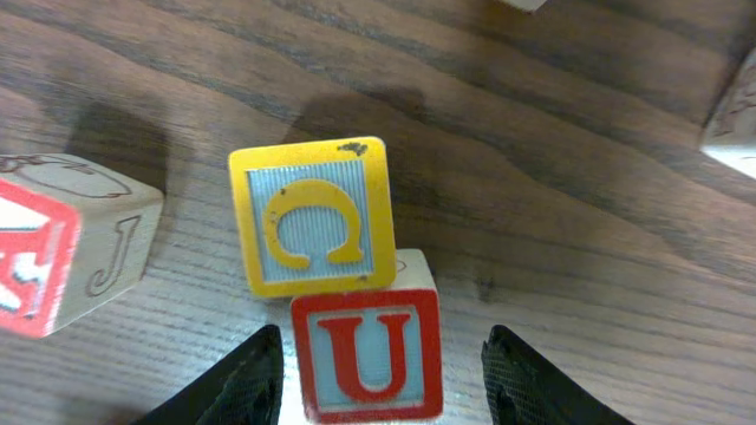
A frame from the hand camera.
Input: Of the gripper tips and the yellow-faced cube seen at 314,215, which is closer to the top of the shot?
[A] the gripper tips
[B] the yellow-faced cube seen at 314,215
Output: B
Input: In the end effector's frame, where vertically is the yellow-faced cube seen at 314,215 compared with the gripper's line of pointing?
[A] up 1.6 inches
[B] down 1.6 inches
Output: A
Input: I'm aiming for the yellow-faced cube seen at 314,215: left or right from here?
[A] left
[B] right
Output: A
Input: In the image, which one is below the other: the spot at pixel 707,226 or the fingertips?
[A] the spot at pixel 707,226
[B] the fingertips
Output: B
